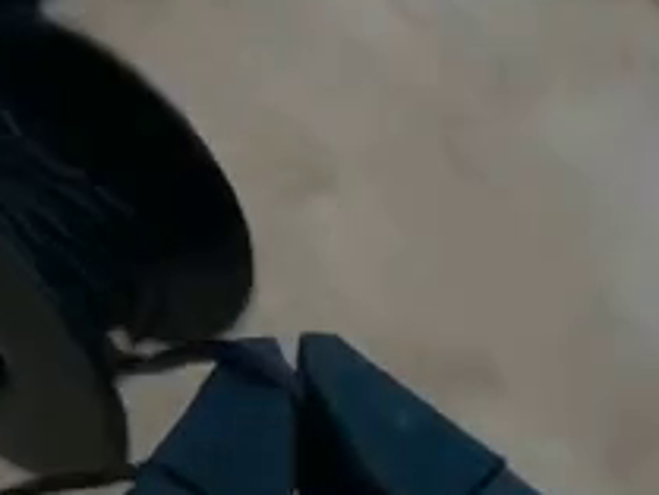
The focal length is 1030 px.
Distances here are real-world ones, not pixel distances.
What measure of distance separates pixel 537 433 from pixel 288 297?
0.089 meters

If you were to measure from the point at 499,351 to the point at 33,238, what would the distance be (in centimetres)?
19.7

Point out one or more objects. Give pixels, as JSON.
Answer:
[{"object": "thin strand", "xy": [203, 351]}]

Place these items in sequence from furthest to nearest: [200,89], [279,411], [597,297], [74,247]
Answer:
[200,89], [597,297], [74,247], [279,411]

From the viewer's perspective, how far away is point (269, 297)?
341 millimetres

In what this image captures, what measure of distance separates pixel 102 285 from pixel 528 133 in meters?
0.254

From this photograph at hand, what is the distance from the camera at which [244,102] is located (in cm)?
40.8

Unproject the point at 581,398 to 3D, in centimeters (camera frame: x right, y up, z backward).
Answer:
(7.1, -4.4, -31.1)

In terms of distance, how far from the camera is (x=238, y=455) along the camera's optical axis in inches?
3.00

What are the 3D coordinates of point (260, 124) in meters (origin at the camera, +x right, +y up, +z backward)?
(-0.028, 0.048, -0.399)

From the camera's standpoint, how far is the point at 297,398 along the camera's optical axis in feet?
0.292

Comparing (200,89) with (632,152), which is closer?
(632,152)

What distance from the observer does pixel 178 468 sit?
74 millimetres

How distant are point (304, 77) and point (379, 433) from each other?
345 millimetres

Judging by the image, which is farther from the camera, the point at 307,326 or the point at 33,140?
the point at 307,326

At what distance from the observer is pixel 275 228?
36.2cm

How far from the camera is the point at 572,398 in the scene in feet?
1.022

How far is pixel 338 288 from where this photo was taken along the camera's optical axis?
34.3 cm
